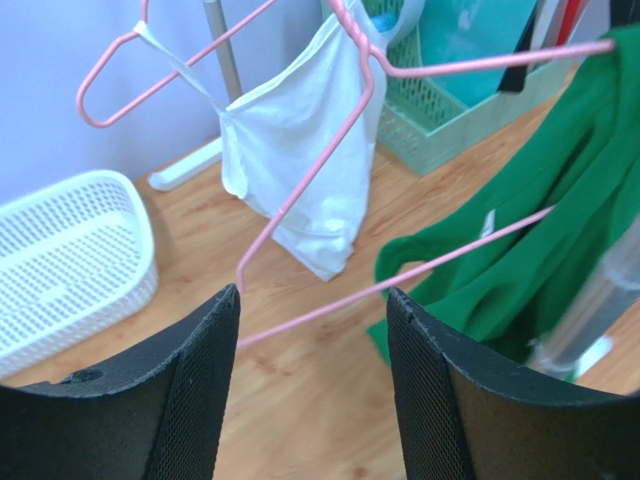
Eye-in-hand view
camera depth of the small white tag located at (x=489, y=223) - 0.26 m.
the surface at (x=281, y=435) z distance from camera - 0.50 m.
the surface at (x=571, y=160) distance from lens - 0.22 m.
